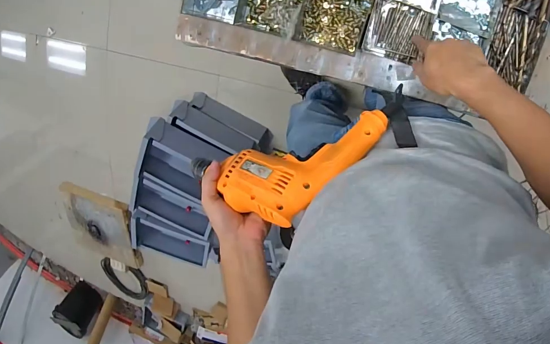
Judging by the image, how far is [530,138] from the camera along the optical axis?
0.291 m

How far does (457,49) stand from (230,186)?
0.355 metres

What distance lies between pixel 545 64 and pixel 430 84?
3378 millimetres

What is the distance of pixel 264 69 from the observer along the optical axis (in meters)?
1.236

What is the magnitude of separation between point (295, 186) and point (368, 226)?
0.487 feet

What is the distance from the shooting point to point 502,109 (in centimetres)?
31.7

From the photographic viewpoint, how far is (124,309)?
229.3cm

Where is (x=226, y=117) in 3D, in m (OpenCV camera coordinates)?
(-0.187, -0.197, 1.295)

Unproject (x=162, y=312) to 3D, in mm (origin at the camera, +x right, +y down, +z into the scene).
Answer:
(-777, 917, 2064)

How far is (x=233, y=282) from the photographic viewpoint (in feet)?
1.475

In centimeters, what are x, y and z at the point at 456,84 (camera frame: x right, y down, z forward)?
(21.4, -10.3, 36.5)

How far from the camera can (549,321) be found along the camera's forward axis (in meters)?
0.136

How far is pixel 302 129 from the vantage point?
0.732 m

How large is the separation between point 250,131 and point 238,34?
0.733m

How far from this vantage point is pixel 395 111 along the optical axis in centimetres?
45.9

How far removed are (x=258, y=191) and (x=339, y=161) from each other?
10.7cm

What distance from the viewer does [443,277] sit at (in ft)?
0.632
